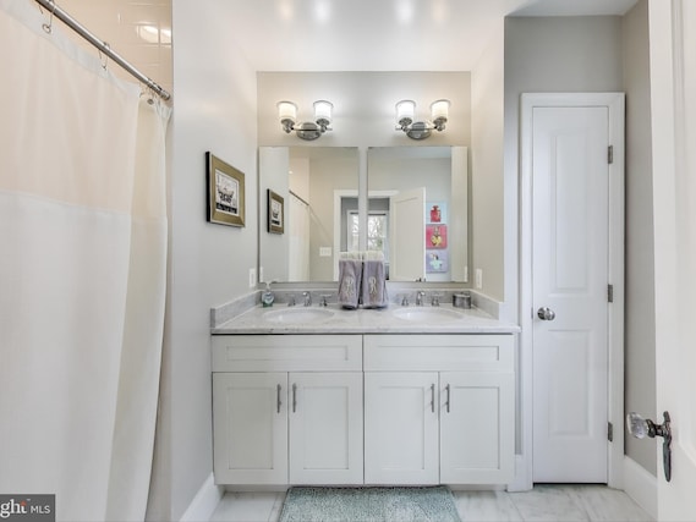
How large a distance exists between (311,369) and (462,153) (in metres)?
1.74

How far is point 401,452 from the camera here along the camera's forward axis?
155 cm

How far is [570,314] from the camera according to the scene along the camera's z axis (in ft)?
5.23

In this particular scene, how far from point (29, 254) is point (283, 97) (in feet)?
6.08

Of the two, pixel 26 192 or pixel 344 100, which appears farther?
pixel 344 100

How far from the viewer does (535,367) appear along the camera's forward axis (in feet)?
5.27

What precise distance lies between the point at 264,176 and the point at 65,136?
137 cm

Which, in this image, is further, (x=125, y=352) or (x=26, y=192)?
(x=125, y=352)

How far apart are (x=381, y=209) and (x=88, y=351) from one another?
173 cm

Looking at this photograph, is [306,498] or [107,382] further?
[306,498]

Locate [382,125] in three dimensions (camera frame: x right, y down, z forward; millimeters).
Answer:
(254, -976, 2185)

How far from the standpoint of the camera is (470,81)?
2098 mm

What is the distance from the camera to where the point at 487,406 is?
1.52 metres

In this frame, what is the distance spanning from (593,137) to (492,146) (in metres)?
0.50

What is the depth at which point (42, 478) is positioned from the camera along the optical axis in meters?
0.84

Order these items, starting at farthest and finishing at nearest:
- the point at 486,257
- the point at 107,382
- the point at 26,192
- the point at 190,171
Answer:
the point at 486,257, the point at 190,171, the point at 107,382, the point at 26,192

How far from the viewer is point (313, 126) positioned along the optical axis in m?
2.15

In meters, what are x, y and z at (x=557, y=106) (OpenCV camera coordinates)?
(1.13, -0.83, 1.60)

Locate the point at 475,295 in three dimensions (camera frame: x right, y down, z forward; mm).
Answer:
(853, 227, 1995)

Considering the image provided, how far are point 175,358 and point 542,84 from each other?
7.36ft

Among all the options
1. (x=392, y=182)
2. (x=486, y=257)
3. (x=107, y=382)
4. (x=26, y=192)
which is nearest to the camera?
(x=26, y=192)

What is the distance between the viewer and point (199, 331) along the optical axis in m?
1.48

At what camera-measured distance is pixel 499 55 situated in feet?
5.39
